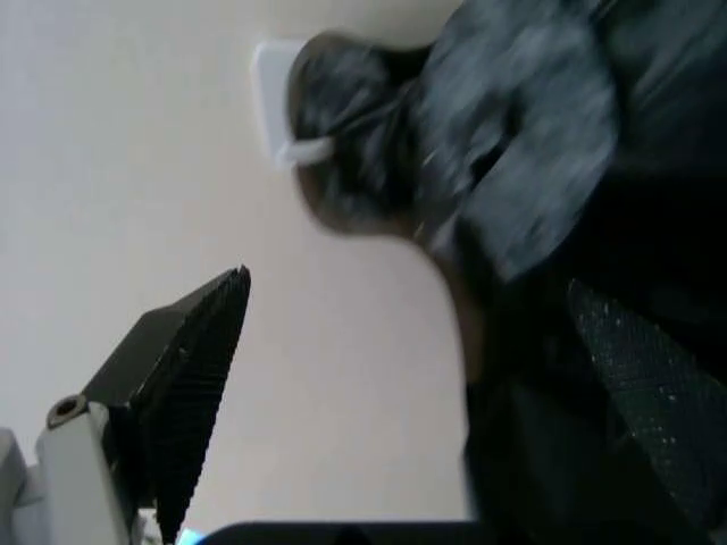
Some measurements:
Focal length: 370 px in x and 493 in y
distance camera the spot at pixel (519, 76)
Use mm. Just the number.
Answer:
130
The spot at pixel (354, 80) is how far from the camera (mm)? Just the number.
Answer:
160
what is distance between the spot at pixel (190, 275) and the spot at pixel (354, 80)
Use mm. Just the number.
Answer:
198
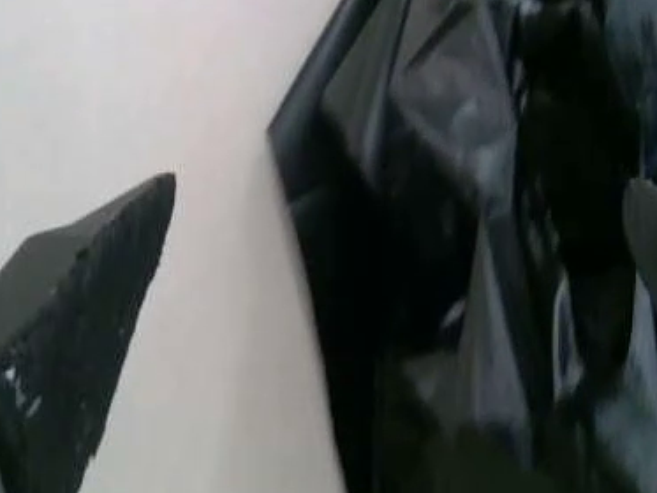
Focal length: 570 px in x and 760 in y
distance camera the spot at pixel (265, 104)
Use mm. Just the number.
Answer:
373
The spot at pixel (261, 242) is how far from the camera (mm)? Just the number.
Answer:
386
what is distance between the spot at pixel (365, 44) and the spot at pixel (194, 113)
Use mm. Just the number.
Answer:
113
